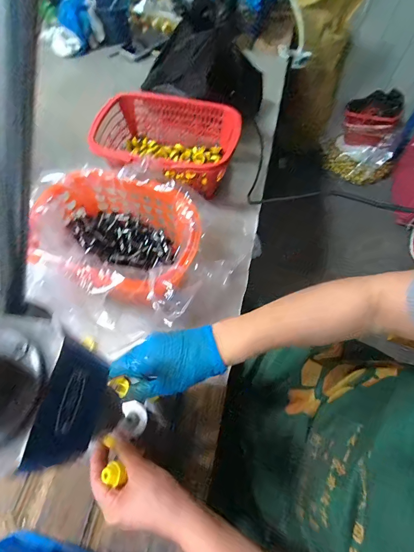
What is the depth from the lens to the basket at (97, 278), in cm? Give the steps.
Edge pixels: (28, 235), (201, 235)
Physical size across the view ≈ 28.2 cm
Size in pixels = 201 - 28 = 173 px
Focal length ≈ 300 px
Depth = focal length * physical size / size in pixels = 300 * 28.2 / 173 = 48.9 cm
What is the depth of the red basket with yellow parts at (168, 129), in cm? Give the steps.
Edge pixels: (97, 112), (231, 158)
Physical size across the view ≈ 30.0 cm
Size in pixels = sqrt((231 - 97)^2 + (158 - 112)^2) = 142 px
Depth = focal length * physical size / size in pixels = 300 * 30.0 / 142 = 63.4 cm
